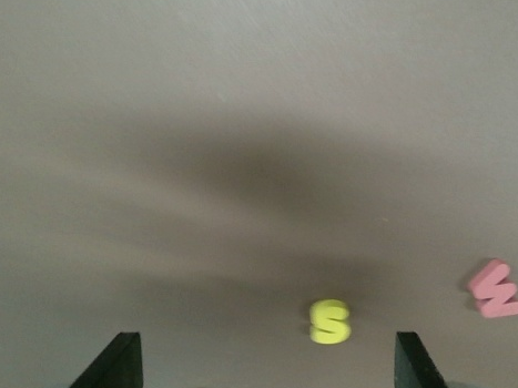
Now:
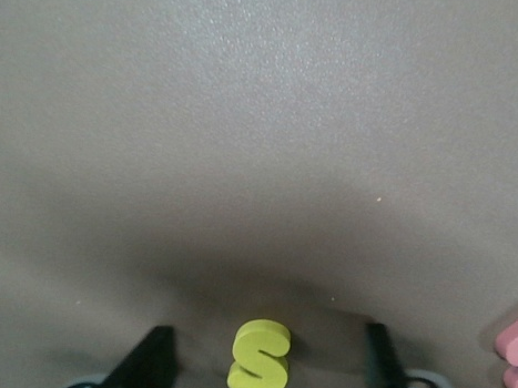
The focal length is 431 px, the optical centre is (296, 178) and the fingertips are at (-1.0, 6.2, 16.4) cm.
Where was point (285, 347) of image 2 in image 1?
[343, 313]
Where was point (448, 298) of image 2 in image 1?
[435, 266]
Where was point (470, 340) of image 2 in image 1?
[452, 287]
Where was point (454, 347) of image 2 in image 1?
[442, 293]
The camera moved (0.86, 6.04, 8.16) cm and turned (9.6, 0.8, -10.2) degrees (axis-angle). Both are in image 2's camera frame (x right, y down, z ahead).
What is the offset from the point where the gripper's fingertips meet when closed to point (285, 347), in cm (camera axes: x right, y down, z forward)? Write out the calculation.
Same point in image 1: (343, 313)
Lens distortion: small
With the camera's turn undone = (343, 313) rotated by (-9.6, -0.8, 10.2) degrees = (307, 403)
Disparity in y = 403 - 347 = 56 px
Pixels from centre = 403 - 178 = 225 px
Depth = (focal length · move down - pixels from centre · move ahead) / disparity = (431 · 6.04 - 225 · 8.16) / 56 = (2603.24 - 1836) / 56 = 767.24 / 56 = 13.7 cm
Right of the camera = (x - centre x) · depth / focal length = (285 - 296) · 13.7 / 431 = -0.3 cm
Down from the camera = (y - centre y) · depth / focal length = (347 - 178) · 13.7 / 431 = 5.4 cm
From the fingertips = (right, down, depth) - fingertips = (-0.3, 5.4, 13.7) - (-1.0, 6.2, 16.4) = (0.7, -0.8, -2.7) cm
Between the fingers? maybe
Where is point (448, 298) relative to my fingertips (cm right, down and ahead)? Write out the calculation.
Same point in image 1: (435, 266)
Lens distortion: small
With the camera's turn undone = (435, 266) rotated by (-9.6, -0.8, 10.2) degrees = (411, 368)
Disparity in y = 368 - 298 = 70 px
Pixels from centre = 368 - 178 = 190 px
Depth = (focal length · move down - pixels from centre · move ahead) / disparity = (431 · 6.04 - 190 · 8.16) / 70 = (2603.24 - 1550.4) / 70 = 1052.84 / 70 = 15.0 cm
Right of the camera = (x - centre x) · depth / focal length = (448 - 296) · 15.0 / 431 = 5.3 cm
Down from the camera = (y - centre y) · depth / focal length = (298 - 178) · 15.0 / 431 = 4.2 cm
From the fingertips = (right, down, depth) - fingertips = (5.3, 4.2, 15.0) - (-1.0, 6.2, 16.4) = (6.3, -2.0, -1.4) cm
Between the fingers? no
